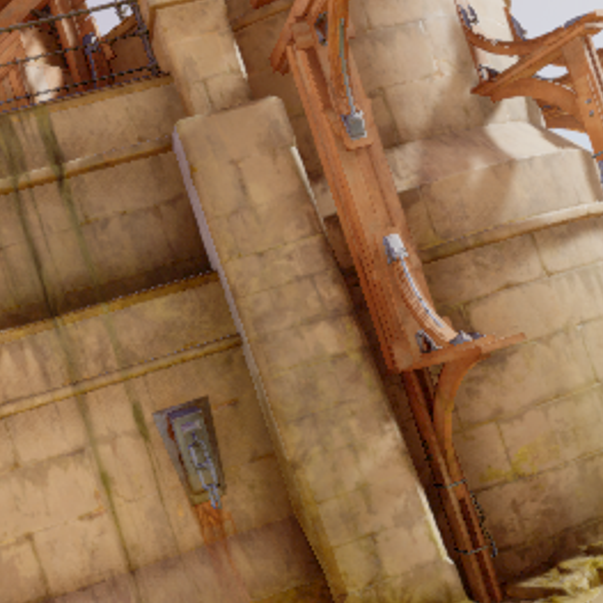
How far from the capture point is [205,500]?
676 centimetres

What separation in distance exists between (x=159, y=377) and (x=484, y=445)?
3.22 metres

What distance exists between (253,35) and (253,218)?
2251 mm

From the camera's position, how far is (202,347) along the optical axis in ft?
22.8

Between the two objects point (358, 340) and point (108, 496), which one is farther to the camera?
point (358, 340)

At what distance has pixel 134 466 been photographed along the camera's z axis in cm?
667

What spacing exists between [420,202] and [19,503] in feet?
15.8

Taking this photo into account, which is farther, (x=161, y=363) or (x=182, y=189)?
(x=182, y=189)

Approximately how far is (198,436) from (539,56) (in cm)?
509

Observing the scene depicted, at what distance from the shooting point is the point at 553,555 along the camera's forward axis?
23.8ft

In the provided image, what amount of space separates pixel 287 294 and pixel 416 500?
2.24m

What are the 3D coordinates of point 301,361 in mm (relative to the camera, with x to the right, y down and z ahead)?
(-32, 582, 6895)

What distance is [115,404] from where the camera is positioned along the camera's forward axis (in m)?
6.74

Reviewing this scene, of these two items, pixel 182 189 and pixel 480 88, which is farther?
pixel 480 88

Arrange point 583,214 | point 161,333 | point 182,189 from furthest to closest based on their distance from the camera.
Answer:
point 583,214, point 182,189, point 161,333

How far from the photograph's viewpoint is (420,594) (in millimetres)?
6513

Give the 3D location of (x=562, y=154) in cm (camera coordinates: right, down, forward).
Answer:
(267, -147, 855)

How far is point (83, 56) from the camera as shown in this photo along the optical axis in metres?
8.76

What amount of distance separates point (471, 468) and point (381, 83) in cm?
406

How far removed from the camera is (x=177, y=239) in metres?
7.42

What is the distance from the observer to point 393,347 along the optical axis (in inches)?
267

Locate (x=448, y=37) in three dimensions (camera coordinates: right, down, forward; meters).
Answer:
(1.48, -2.76, 8.65)

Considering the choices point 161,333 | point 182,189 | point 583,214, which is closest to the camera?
point 161,333
